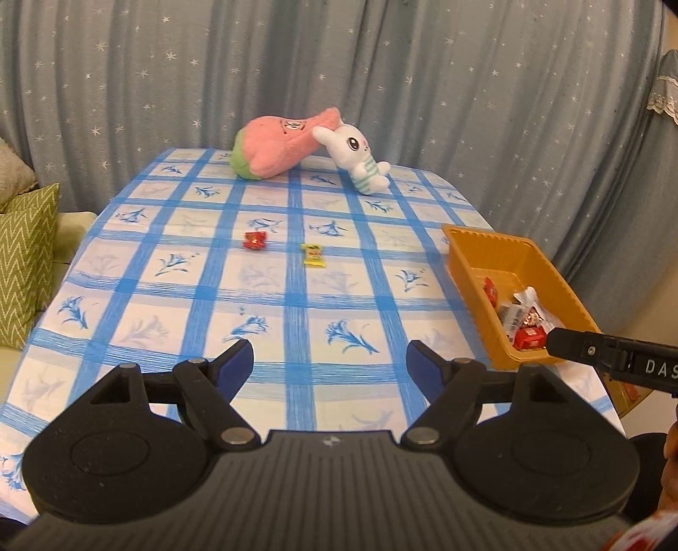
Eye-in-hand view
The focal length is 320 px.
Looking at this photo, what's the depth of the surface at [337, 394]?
12in

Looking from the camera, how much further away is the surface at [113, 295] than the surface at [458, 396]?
10in

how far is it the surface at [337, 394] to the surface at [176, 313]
8in

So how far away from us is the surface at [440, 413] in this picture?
3in

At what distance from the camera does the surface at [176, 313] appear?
14in

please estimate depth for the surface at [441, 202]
28in

